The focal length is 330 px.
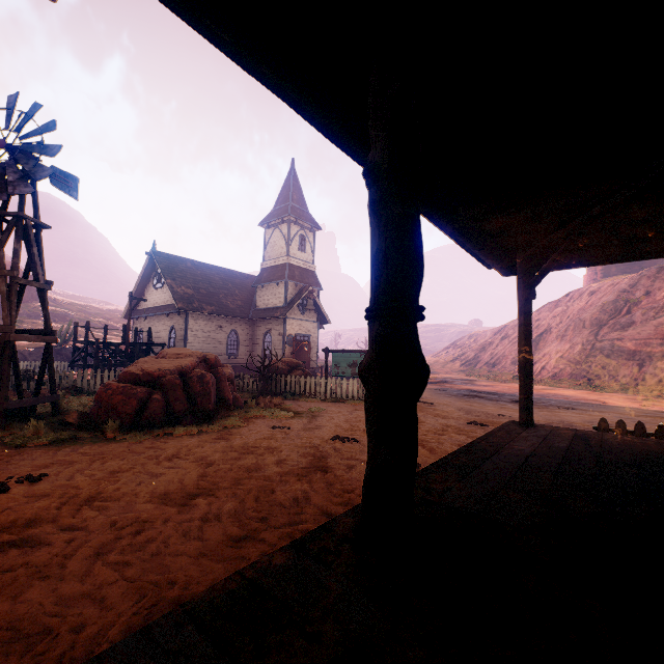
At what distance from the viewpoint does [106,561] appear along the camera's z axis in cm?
304

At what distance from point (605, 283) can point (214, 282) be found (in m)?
51.8

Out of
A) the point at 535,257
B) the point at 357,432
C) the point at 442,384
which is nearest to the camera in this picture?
the point at 535,257

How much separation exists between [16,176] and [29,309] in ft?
164

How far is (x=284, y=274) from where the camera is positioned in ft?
88.0

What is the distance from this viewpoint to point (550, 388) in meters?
25.5

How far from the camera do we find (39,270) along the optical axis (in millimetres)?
9008

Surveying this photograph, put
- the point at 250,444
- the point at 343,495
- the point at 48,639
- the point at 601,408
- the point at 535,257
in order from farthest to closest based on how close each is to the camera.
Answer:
the point at 601,408 > the point at 250,444 > the point at 535,257 > the point at 343,495 > the point at 48,639

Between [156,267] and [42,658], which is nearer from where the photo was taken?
[42,658]

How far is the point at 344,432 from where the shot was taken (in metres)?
8.63

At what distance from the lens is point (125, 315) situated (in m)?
30.3

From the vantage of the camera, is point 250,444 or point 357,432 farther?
point 357,432

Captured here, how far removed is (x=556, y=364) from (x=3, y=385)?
4029 cm

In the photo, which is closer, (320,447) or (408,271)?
(408,271)

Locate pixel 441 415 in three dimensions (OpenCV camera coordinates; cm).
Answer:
(381, 291, 1157)

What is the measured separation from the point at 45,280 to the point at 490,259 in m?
11.2

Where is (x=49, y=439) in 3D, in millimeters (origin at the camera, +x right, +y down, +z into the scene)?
(-5768, 2191, 6773)

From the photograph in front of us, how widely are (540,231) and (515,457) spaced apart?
10.4ft

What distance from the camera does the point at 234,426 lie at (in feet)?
28.5

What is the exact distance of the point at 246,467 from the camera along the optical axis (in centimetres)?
566

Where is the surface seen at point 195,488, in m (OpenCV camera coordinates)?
(-1.94, 2.22, 4.73)

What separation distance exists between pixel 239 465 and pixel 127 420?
3821 mm

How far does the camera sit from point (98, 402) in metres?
7.84
